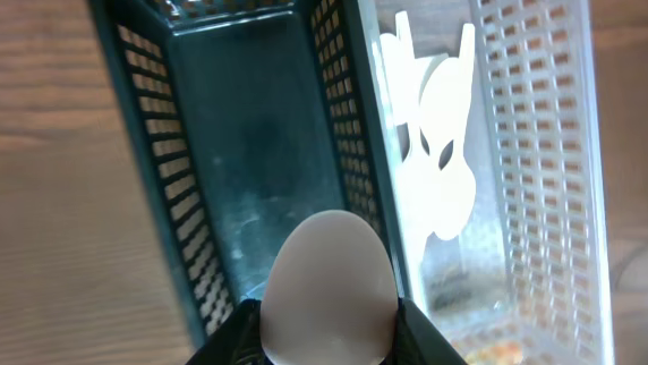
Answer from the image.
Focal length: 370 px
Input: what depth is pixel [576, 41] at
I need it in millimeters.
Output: I'd estimate 211 millimeters.
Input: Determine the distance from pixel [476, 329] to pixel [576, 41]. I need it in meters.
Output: About 0.239 meters, straight-line.
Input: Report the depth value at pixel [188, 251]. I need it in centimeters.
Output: 21.0 centimeters or so.
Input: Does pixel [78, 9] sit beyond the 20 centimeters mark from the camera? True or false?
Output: true
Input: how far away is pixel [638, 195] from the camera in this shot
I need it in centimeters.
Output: Depth: 34.2 centimeters.
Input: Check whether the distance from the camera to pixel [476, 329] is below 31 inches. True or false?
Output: true
